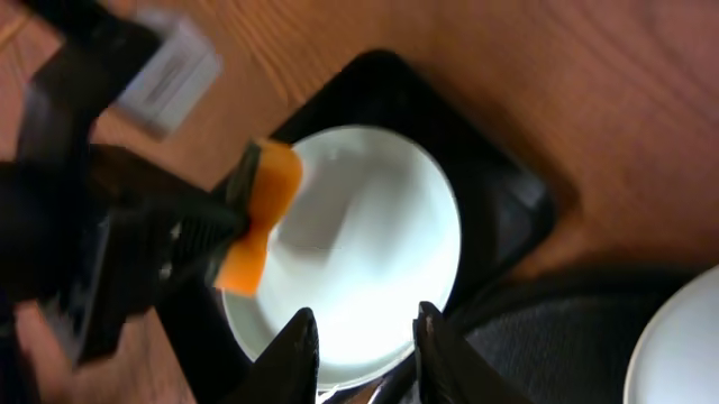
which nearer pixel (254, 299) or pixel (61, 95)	Pixel (61, 95)
